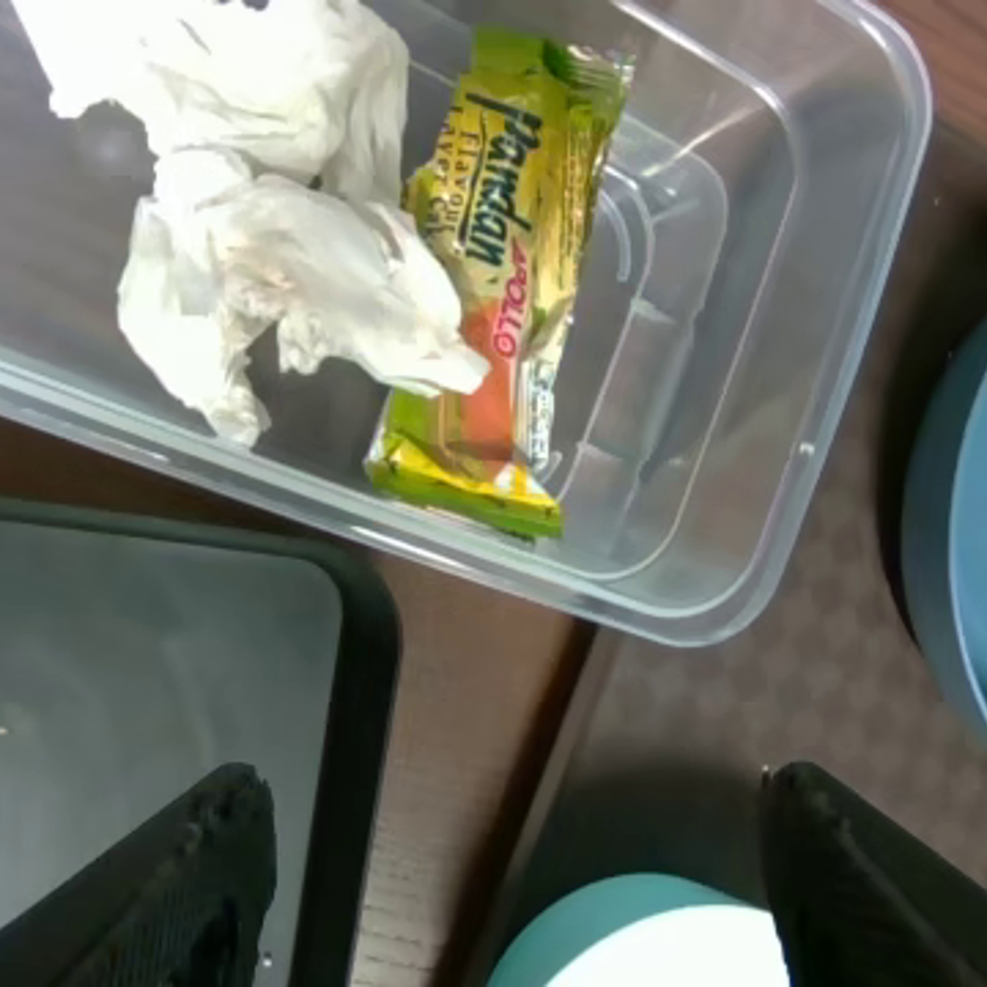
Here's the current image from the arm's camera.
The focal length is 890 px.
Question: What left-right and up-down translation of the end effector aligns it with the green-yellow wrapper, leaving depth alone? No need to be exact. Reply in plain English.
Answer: Approximately 0 cm to the left and 4 cm up.

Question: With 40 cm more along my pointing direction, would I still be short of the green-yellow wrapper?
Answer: No.

